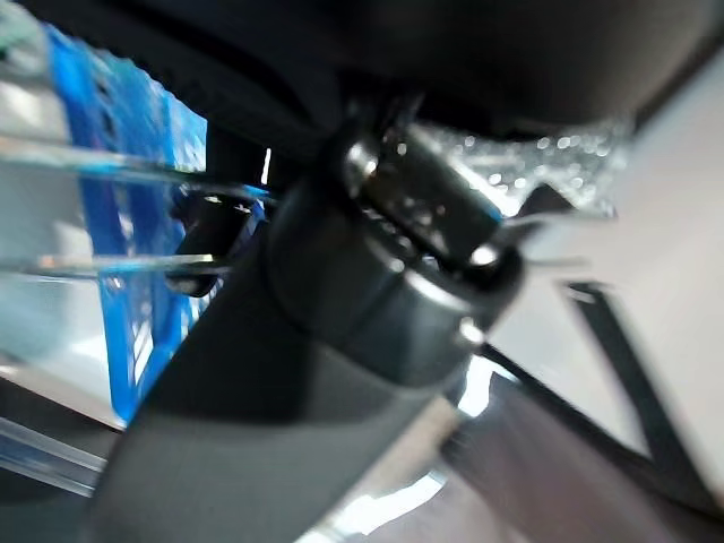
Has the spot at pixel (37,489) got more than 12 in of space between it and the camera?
Yes

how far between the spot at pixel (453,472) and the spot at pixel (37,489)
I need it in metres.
That's roughly 0.624 m.

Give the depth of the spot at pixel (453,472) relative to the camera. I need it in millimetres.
Depth: 625 mm.

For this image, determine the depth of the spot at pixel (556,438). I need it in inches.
I'd say 20.9 in.

